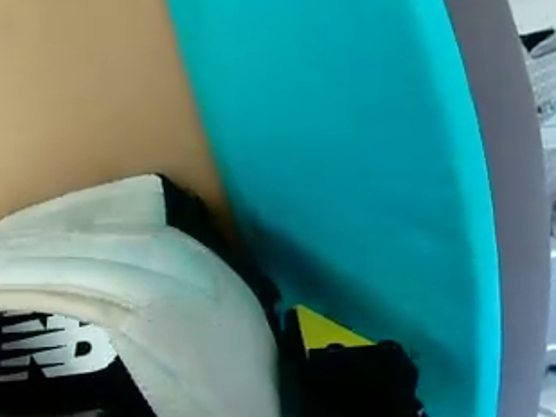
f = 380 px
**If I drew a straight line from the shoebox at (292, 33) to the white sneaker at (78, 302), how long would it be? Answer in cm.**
7.6

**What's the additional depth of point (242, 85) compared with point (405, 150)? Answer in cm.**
5.1

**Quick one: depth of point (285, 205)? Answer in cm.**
12.3

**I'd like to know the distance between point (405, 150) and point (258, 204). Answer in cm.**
8.6

